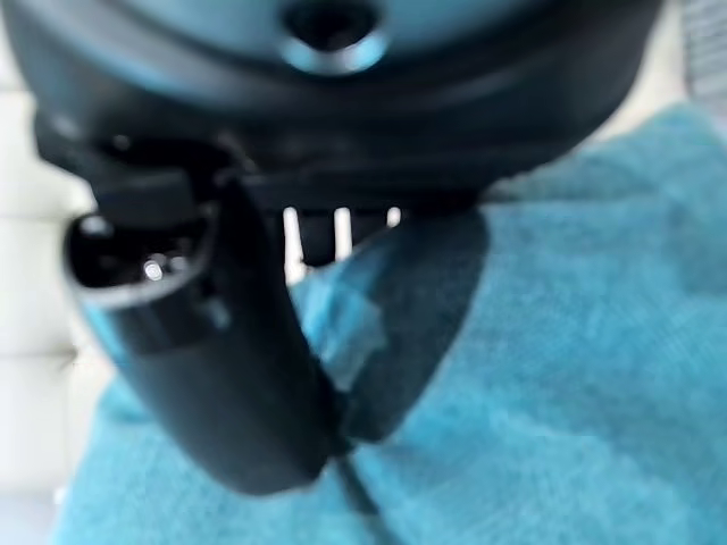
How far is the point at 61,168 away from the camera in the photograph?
6.2 centimetres

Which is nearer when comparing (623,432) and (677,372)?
(677,372)

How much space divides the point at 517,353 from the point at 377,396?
0.142 feet

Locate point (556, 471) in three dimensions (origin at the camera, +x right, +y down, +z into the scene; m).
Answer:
(0.051, 0.050, 0.092)

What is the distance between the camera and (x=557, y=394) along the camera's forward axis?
9.3cm

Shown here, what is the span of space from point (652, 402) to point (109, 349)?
0.438 feet

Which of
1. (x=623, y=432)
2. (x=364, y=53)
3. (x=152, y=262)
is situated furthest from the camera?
(x=623, y=432)

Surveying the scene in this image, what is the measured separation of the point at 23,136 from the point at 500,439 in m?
0.780

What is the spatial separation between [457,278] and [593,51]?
0.048 m

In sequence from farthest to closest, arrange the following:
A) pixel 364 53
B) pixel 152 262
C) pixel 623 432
pixel 623 432 → pixel 152 262 → pixel 364 53

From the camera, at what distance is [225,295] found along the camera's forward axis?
0.064 m

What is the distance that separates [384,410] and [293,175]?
6.9 cm

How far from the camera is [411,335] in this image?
9.8 centimetres

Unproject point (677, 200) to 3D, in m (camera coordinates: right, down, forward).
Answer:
(0.081, -0.021, 0.088)

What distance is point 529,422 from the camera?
0.095 meters

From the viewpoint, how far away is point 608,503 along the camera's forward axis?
91 millimetres

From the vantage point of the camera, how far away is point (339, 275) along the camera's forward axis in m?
0.115

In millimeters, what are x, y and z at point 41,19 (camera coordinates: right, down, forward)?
(-39, -32, 41)

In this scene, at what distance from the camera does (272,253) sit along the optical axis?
7.8cm

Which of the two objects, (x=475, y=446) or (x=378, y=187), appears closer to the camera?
(x=378, y=187)

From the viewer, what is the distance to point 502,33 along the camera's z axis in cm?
4.2

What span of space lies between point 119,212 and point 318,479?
0.087 metres

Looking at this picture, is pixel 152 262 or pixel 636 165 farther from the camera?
pixel 636 165
